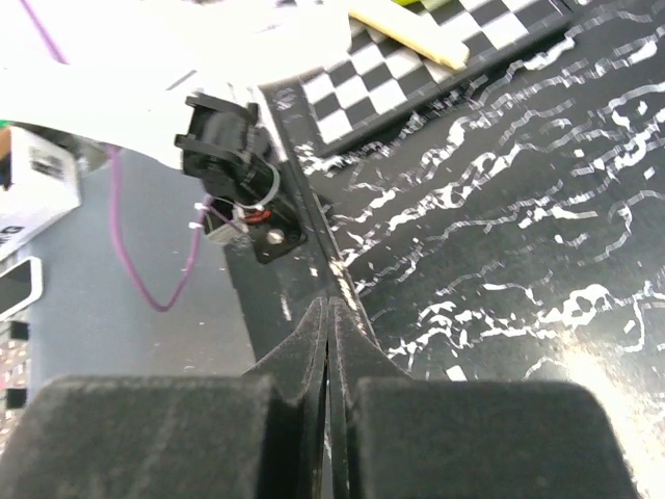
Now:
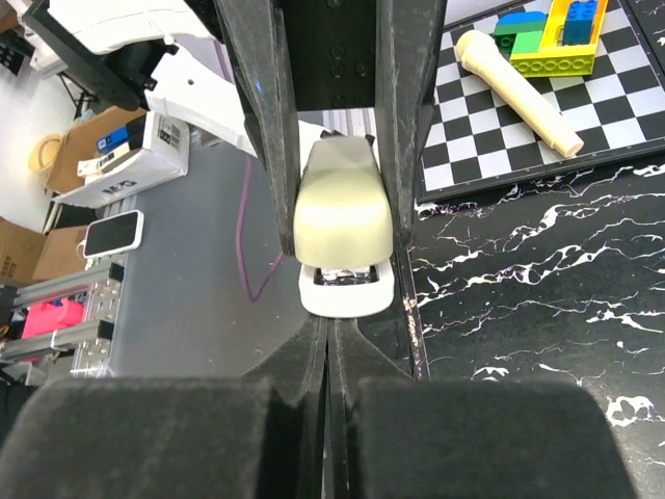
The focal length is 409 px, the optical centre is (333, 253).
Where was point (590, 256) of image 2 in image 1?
[506, 160]
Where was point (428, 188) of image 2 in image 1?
[327, 141]
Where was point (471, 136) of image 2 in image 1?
[357, 77]
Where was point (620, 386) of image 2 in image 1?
[570, 281]
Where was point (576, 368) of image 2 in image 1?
[521, 278]
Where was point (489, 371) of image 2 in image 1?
[436, 310]
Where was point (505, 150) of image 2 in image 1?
[395, 80]
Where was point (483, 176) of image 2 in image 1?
[379, 112]
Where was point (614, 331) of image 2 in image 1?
[549, 227]
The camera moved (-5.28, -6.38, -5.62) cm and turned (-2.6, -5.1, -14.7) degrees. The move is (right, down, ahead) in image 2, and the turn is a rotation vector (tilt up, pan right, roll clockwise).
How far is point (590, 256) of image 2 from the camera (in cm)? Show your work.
In image 1: (506, 160)
Lens distortion: small
Corrected for the turn = (506, 160) rotated by (2.6, 5.1, 14.7) degrees = (574, 190)
Shift in y = 190 - 256 = -66 px
Pixels from centre = 190 - 253 = -63 px
Depth = (focal length * move down - pixels from centre * move ahead) / shift = (409 * (-6.38) - (-63) * (-5.62)) / (-66) = (-2609.42 - 354.06) / (-66) = -2963.48 / (-66) = 44.9 cm
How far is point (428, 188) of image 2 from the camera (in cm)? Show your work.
In image 1: (327, 141)
Lens distortion: small
Corrected for the turn = (327, 141) rotated by (2.6, 5.1, 14.7) degrees = (395, 127)
Shift in y = 127 - 188 = -61 px
Pixels from centre = 127 - 253 = -126 px
Depth = (focal length * move down - pixels from centre * move ahead) / shift = (409 * (-6.38) - (-126) * (-5.62)) / (-61) = (-2609.42 - 708.12) / (-61) = -3317.54 / (-61) = 54.4 cm
